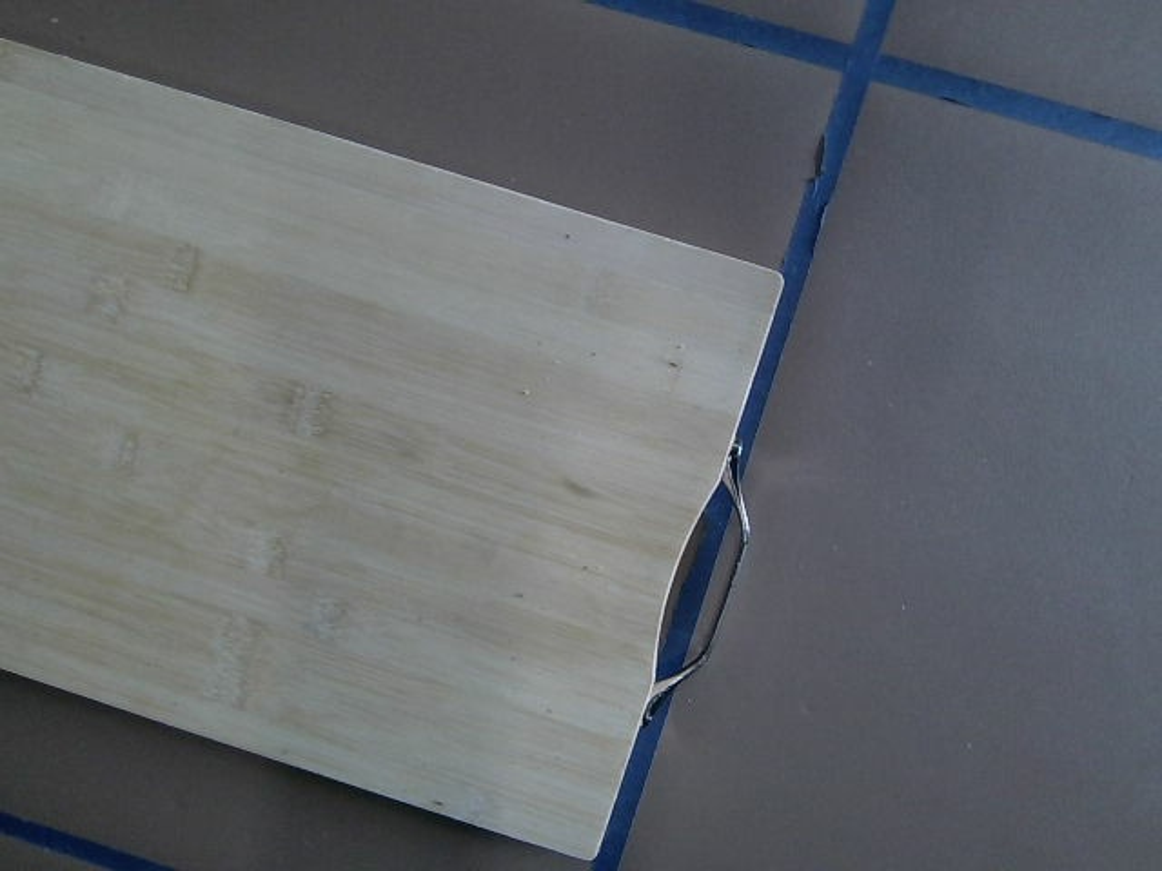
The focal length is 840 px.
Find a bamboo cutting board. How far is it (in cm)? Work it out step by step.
Pixel: (369, 425)
Opposite edges: (211, 736), (393, 156)
Size in the image = √((393 - 211)² + (736 - 156)²) = 608 px
Real size ≈ 24.0 cm
Distance = focal length × real size / size in the image = 840 × 24.0 / 608 = 33.2 cm
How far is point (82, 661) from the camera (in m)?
0.338
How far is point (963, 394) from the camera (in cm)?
32.2
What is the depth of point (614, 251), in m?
0.316
